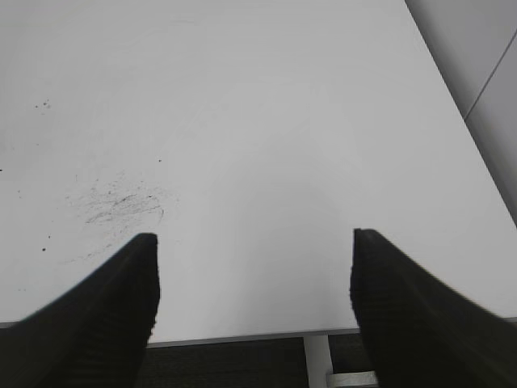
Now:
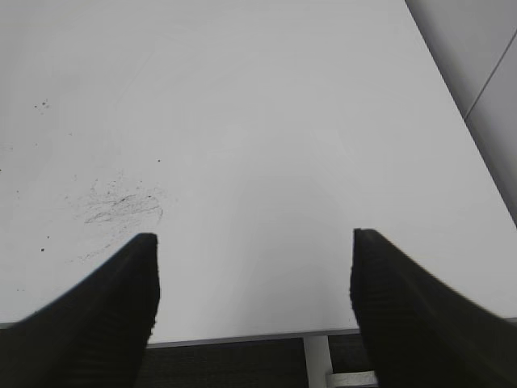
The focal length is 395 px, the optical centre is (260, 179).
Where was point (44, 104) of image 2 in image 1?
[45, 104]
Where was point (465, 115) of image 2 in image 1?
[465, 116]
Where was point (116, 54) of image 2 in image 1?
[117, 54]
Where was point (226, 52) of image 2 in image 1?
[227, 53]
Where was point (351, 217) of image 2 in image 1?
[351, 217]
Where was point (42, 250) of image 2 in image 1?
[43, 249]
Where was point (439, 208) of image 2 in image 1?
[439, 208]
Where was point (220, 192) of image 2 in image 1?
[221, 192]
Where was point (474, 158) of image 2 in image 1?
[474, 158]
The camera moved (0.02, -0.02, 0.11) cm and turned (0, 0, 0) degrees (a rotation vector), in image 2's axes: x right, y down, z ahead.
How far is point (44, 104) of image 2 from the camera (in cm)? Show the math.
Match in image 1: (45, 104)
Lens distortion: small
Corrected for the turn = (45, 104) rotated by (0, 0, 0) degrees = (45, 104)
Shift in x = 45 - 44 = 1 px, too small to triangulate
Depth ≈ 47.5 cm
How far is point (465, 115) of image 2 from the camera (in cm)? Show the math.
Match in image 1: (465, 116)
Lens distortion: small
Corrected for the turn = (465, 116) rotated by (0, 0, 0) degrees = (465, 116)
Shift in y = 116 - 115 = 1 px, too small to triangulate
Depth ≈ 49.8 cm
